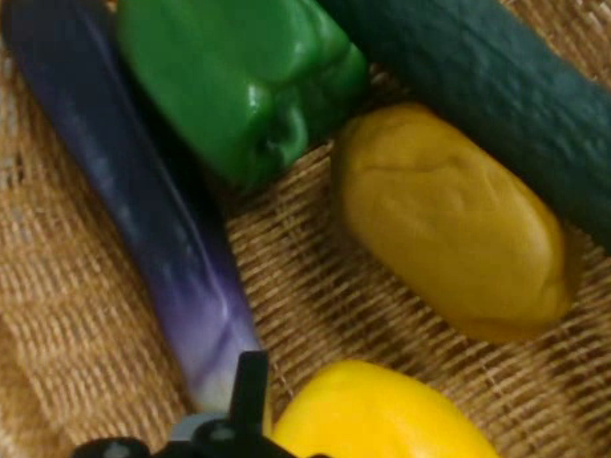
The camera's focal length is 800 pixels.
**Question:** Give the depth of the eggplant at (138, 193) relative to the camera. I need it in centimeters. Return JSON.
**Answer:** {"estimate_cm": 27.5}

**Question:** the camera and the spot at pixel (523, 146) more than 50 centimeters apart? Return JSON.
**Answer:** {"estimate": false}

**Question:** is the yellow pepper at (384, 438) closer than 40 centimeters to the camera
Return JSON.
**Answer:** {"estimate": true}

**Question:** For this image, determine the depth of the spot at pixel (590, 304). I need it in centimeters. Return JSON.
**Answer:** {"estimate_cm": 27.6}

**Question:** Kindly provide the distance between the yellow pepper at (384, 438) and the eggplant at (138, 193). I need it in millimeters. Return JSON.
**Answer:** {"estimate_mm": 119}

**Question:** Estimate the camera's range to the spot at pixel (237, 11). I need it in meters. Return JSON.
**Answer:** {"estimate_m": 0.255}

